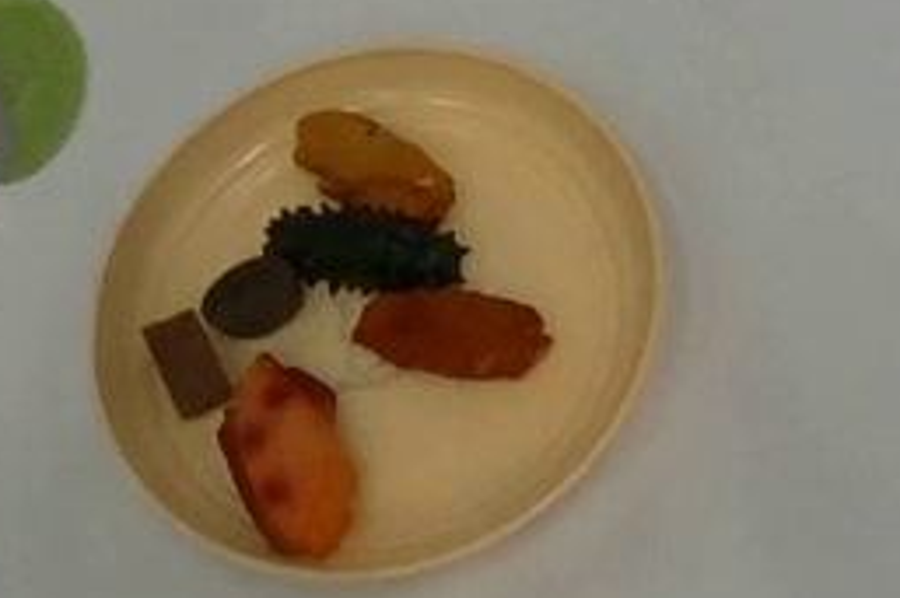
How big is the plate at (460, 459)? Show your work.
Actual span ≈ 19.9 cm
Edge pixels: (175, 516), (584, 108)
Apparent span = √((584 − 175)² + (516 − 108)²) = 578 px
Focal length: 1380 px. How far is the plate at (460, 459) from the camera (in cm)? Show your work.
Distance = focal length × actual span / apparent span = 1380 × 19.9 / 578 = 47.5 cm
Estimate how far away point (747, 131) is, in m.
0.480
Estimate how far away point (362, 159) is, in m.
0.494
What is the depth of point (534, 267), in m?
0.477
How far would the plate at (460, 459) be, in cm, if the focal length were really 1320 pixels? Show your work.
Distance = focal length × actual span / apparent span = 1320 × 19.9 / 578 = 45.4 cm
